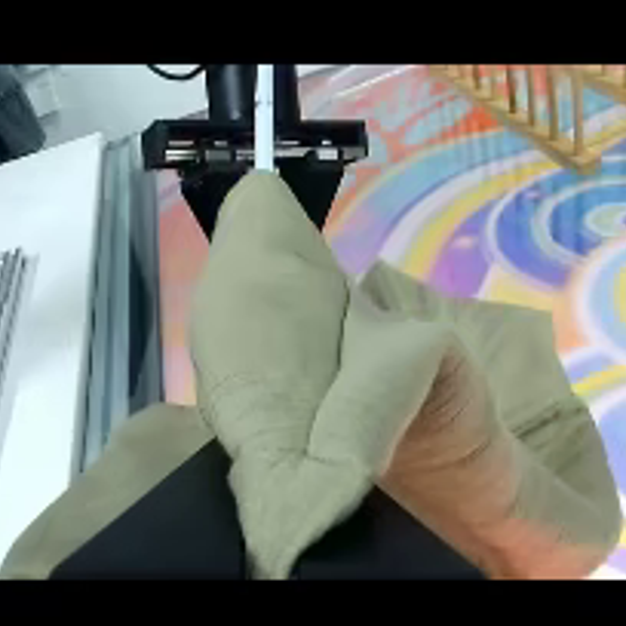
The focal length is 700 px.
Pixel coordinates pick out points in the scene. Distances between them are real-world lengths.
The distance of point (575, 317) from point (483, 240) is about 0.13 m.
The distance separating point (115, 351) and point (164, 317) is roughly 0.06 m.
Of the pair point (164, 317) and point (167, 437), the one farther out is point (164, 317).
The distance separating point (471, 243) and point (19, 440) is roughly 0.42 m.
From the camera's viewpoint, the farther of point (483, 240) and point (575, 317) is point (483, 240).
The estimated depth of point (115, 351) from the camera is 0.64 m.
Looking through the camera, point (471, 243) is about 0.64 m away.
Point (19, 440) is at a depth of 0.56 m.
